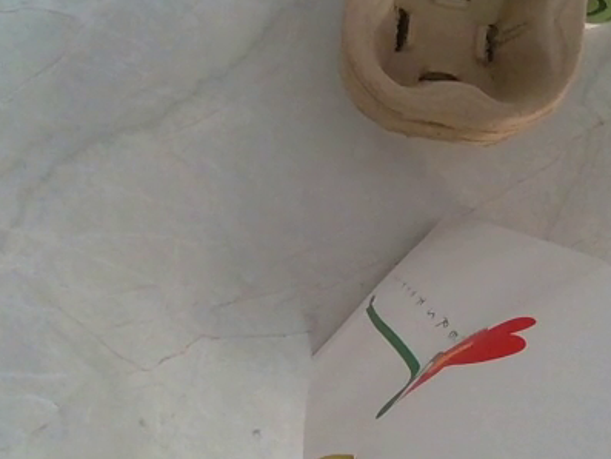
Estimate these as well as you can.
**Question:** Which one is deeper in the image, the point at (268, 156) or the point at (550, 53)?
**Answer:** the point at (268, 156)

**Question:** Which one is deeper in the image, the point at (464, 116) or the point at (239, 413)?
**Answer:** the point at (239, 413)

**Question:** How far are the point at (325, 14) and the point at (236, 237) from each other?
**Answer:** 134 millimeters

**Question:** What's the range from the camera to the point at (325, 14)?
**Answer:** 344 millimeters

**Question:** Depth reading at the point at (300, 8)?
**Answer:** 343 millimeters

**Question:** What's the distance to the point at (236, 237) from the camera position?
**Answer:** 333 millimeters

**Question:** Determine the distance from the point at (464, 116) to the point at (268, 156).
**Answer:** 115 millimeters

